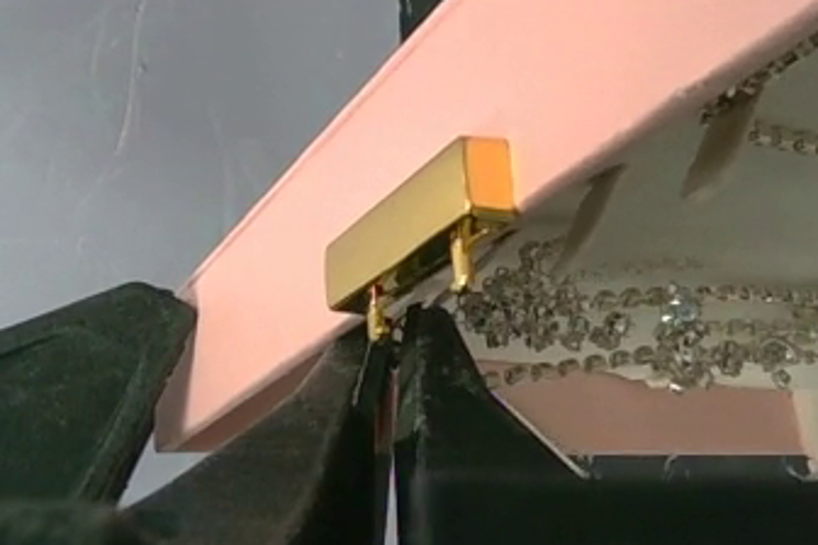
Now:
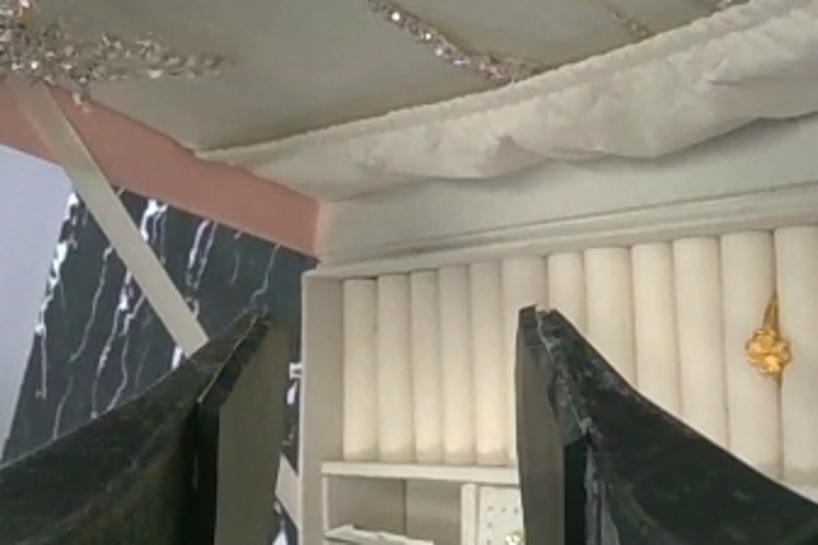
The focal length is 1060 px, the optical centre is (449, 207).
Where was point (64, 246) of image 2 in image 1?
hidden
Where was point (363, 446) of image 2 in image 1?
out of view
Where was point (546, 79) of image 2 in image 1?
out of view
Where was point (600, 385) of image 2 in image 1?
on the gripper
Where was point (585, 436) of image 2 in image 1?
on the gripper
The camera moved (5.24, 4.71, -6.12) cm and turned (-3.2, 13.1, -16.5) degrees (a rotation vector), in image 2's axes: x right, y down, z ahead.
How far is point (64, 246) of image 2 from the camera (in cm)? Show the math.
In image 1: hidden, so can't triangulate
Depth: about 64.9 cm
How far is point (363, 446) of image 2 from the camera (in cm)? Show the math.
In image 1: out of view, so can't triangulate
Depth: about 33.6 cm
